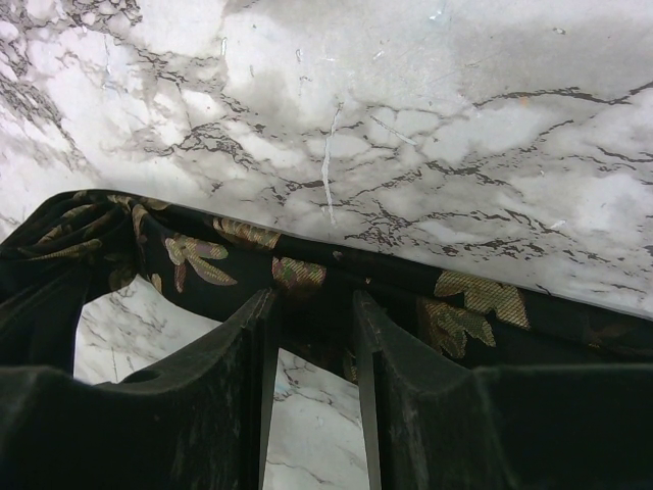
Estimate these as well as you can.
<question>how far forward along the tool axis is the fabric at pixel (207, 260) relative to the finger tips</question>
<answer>0.7 inches.</answer>
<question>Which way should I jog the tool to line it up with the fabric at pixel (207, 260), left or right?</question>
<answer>Left.</answer>
